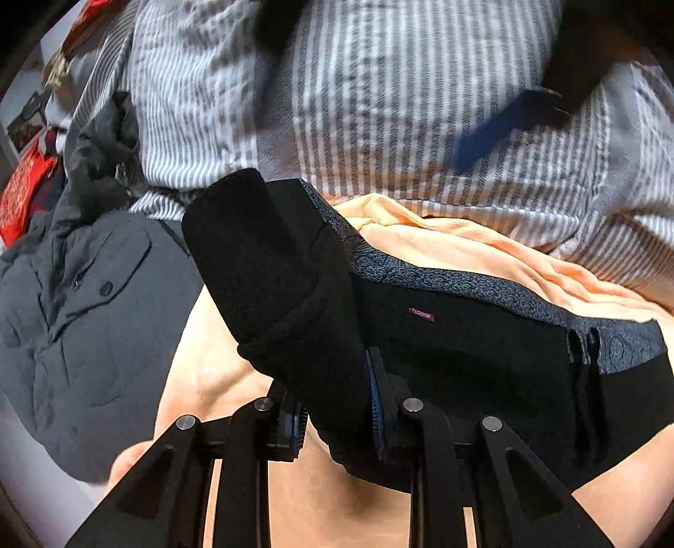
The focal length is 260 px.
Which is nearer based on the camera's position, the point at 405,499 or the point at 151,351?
the point at 405,499

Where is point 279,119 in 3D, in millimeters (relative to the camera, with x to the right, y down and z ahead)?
(-66, -187, 244)

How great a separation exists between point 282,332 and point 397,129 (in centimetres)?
23.9

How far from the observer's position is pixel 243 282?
2.47 inches

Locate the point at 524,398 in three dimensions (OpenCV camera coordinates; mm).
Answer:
(156, 94, 162)

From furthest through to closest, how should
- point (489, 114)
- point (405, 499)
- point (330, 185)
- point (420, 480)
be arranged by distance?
point (330, 185) → point (489, 114) → point (405, 499) → point (420, 480)

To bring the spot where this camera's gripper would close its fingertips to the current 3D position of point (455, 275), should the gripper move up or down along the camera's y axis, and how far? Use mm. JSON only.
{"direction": "up", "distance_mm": 44}

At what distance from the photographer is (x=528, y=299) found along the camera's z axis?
206 millimetres

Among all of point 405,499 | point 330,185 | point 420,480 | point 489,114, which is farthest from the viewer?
point 330,185

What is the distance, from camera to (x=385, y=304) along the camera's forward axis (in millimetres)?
213

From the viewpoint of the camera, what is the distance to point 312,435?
0.158m

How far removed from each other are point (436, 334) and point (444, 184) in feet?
0.512

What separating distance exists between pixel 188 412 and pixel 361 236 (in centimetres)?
21.8

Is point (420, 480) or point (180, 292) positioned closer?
point (420, 480)

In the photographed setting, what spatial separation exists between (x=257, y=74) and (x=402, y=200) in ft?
0.742

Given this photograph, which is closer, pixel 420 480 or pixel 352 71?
pixel 420 480

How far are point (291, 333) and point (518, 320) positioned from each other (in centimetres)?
22.4

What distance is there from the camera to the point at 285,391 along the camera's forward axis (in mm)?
88

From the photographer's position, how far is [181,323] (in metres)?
0.214

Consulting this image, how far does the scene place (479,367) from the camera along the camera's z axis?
178mm

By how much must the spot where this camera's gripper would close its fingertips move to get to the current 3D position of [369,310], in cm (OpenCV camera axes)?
(2.5, -1.5, 8.1)

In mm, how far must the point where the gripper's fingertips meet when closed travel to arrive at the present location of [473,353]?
120

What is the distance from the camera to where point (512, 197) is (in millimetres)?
221

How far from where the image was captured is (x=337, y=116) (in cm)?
23.0

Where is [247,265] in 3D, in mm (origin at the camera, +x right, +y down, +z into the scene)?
(-23, -5, 63)

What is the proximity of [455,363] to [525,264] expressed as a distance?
0.528 ft

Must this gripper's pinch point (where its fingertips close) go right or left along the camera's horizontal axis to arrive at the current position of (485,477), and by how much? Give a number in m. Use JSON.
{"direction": "right", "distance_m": 0.042}
